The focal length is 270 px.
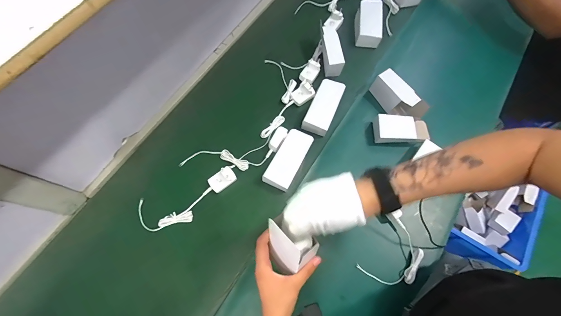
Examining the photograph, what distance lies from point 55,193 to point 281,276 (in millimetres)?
519

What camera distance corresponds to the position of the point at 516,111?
103.0 centimetres

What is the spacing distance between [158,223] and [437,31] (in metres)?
1.072

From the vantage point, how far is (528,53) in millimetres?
814

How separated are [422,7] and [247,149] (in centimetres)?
70.8

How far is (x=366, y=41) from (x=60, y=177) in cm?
87.2

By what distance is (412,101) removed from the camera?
0.658m

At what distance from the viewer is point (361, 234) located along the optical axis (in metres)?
0.602

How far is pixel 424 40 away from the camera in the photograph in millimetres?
949

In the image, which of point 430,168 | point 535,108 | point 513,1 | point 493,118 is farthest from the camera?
point 493,118

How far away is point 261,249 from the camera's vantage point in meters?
0.401

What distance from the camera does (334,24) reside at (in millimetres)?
806

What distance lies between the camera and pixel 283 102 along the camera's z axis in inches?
28.40

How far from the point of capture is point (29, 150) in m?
0.579

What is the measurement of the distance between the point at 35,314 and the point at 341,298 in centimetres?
83.1

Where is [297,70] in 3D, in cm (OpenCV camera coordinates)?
(4.7, -24.7, 74.9)

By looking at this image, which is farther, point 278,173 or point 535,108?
point 535,108

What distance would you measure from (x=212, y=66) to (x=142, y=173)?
36.7cm

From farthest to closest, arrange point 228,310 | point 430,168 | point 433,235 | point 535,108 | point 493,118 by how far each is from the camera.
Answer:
point 493,118, point 535,108, point 433,235, point 228,310, point 430,168

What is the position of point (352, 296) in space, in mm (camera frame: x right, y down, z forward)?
(151, 291, 559)

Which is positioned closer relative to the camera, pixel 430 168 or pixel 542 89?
pixel 430 168

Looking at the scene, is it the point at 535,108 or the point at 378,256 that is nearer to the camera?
the point at 378,256

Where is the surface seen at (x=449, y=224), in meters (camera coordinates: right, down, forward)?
(0.383, 0.150, 0.600)
